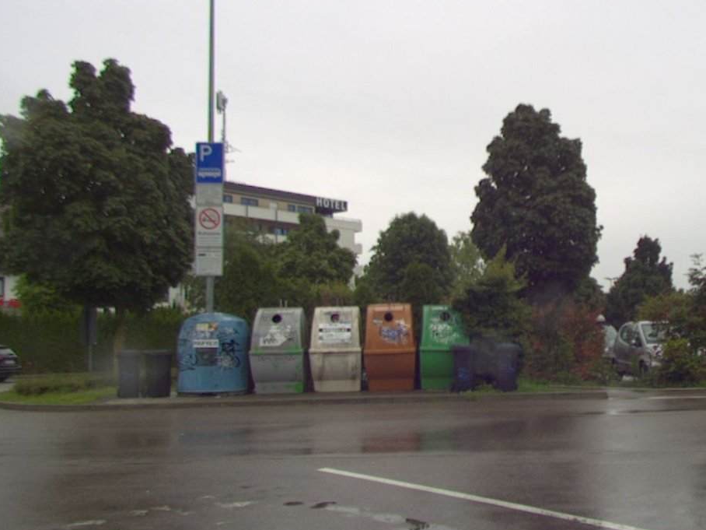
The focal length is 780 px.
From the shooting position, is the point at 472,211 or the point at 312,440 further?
the point at 472,211

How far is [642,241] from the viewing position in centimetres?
5455

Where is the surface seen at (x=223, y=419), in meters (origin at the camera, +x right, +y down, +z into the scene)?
(-2.08, 2.48, 13.21)

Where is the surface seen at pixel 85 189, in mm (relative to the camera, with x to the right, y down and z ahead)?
(-5801, -1588, 18572)

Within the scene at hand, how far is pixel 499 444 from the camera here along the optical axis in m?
14.0

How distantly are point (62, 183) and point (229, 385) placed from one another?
6.00 metres

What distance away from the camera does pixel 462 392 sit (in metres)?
14.6

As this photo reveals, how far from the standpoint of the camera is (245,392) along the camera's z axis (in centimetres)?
1600

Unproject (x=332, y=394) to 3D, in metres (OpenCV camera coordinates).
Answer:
(-0.38, 2.53, 15.69)

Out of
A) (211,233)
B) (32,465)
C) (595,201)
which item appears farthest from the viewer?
(595,201)

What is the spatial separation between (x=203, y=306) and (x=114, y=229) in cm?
3196

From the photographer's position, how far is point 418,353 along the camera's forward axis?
15895 mm

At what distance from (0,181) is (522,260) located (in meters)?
11.7

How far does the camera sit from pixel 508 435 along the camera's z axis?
13992mm

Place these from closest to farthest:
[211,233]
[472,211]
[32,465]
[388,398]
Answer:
[32,465] → [388,398] → [211,233] → [472,211]

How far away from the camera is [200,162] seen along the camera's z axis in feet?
58.7

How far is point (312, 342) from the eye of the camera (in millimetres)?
15479

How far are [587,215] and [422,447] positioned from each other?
7150 millimetres

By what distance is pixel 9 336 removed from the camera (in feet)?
131

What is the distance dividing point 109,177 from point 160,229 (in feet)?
6.77

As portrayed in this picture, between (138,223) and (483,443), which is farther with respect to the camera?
(138,223)

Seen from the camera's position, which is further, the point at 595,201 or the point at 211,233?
the point at 595,201

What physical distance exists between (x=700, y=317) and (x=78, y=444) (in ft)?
40.4
